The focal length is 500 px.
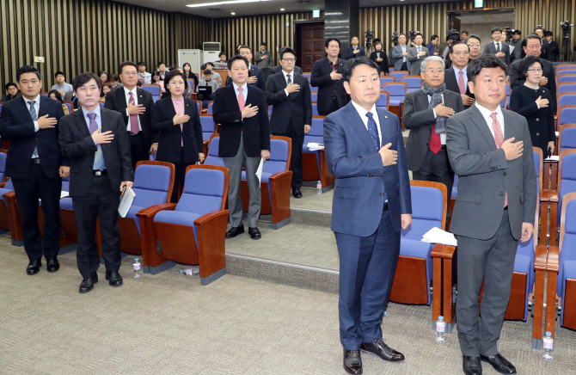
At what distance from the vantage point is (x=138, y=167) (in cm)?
397

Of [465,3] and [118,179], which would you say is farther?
[465,3]

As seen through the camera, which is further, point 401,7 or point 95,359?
point 401,7

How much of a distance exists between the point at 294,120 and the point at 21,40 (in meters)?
8.15

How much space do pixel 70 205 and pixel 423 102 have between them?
2.81 metres

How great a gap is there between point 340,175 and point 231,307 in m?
1.38

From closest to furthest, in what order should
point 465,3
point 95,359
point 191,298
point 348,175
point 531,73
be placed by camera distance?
1. point 348,175
2. point 95,359
3. point 191,298
4. point 531,73
5. point 465,3

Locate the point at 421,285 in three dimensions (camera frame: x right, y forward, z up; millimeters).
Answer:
(722, 2676, -527)

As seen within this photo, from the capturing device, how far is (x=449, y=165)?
10.5 ft

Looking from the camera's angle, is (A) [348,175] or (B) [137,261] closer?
(A) [348,175]

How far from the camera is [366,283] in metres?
2.26

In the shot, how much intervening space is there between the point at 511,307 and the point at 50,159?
10.3 ft

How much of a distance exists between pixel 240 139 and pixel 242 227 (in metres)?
0.74

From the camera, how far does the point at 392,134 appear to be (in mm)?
2168

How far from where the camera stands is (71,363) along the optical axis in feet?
7.91

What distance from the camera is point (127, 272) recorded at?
3.67 m

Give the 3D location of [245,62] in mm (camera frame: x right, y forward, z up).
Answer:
(-332, 3867, 977)

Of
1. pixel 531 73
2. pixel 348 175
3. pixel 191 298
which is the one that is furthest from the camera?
pixel 531 73

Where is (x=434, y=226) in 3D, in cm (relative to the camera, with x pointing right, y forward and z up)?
(86, 290, -23)

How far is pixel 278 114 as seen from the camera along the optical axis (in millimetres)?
4609

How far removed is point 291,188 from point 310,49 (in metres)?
10.2

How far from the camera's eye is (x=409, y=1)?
12523 millimetres

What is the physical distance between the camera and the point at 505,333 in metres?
2.65
